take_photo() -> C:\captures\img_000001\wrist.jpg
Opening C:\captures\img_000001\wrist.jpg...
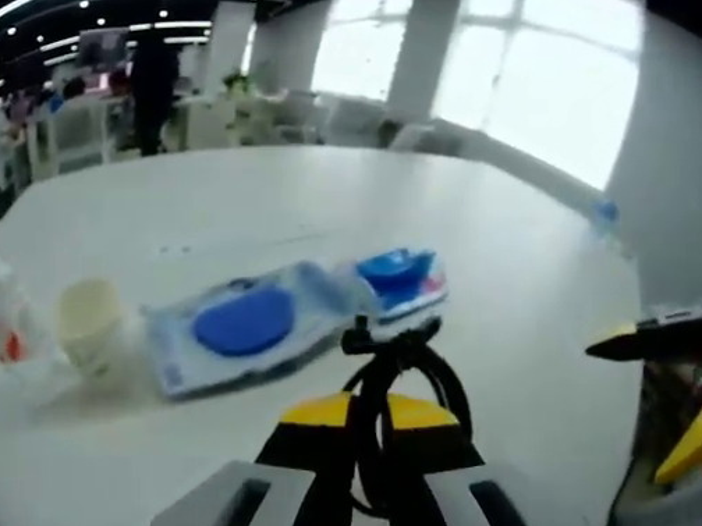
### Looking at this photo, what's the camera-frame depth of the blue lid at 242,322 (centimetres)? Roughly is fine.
Somewhere near 27 cm.

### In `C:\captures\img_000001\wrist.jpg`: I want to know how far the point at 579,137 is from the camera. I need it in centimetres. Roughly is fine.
It's 151 cm away.

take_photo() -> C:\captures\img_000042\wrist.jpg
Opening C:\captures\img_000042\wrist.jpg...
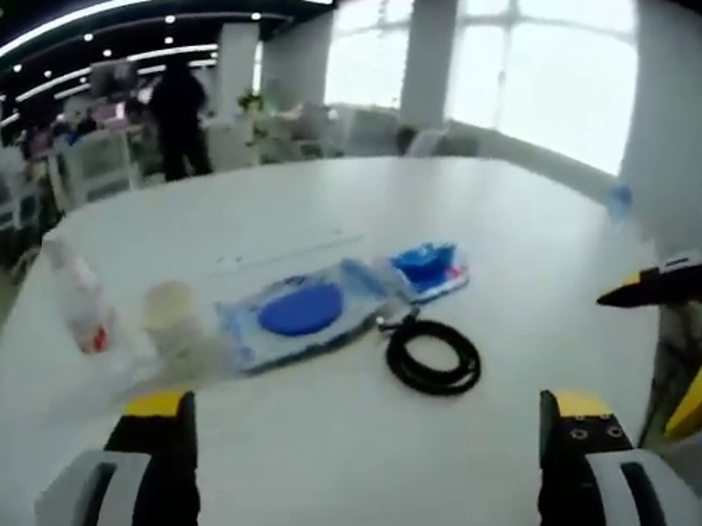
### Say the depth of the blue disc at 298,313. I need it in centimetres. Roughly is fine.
I'd say 34 cm.

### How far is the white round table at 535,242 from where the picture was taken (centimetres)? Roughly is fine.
Somewhere near 62 cm.

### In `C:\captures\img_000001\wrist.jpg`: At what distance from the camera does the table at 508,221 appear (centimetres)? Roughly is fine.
The table at 508,221 sits about 76 cm away.

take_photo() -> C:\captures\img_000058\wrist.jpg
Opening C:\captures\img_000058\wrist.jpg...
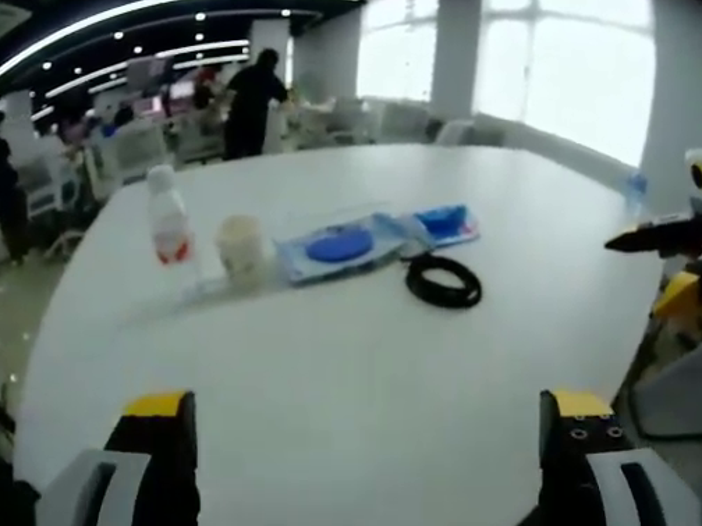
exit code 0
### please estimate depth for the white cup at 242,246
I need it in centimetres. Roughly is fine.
Close to 34 cm.

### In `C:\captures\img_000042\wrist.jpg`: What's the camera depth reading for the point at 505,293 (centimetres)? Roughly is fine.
It's roughly 43 cm from the lens.

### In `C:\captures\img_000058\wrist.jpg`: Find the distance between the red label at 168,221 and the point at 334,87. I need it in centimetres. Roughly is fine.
Around 541 cm.

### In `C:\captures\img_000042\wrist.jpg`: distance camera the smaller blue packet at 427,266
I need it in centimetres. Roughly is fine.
Close to 43 cm.

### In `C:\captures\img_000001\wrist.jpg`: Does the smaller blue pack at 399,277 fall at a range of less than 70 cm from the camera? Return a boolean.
True

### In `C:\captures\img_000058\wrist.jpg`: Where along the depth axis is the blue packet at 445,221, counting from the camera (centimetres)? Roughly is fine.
Close to 52 cm.

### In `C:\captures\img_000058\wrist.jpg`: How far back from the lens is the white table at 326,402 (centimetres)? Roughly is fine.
The camera is 25 cm from the white table at 326,402.

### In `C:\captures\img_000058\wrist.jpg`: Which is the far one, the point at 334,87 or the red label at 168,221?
The point at 334,87 is further.

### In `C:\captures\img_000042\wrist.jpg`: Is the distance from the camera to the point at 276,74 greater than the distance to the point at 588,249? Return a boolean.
True

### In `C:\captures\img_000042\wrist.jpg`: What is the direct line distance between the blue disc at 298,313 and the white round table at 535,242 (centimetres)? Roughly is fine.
Roughly 59 cm in a straight line.

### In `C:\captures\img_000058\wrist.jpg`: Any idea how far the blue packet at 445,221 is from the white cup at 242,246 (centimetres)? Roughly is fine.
The distance is about 35 cm.

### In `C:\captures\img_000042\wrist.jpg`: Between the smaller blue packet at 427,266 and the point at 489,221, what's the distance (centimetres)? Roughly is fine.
Looks like 37 cm.

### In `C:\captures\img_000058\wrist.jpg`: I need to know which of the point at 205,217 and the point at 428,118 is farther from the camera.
The point at 428,118 is deeper.

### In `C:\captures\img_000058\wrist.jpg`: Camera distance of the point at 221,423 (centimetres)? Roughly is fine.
22 cm or so.

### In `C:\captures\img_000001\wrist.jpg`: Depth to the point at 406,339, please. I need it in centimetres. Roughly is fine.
Looks like 13 cm.

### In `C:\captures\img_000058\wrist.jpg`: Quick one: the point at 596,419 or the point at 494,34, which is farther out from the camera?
The point at 494,34, by depth.

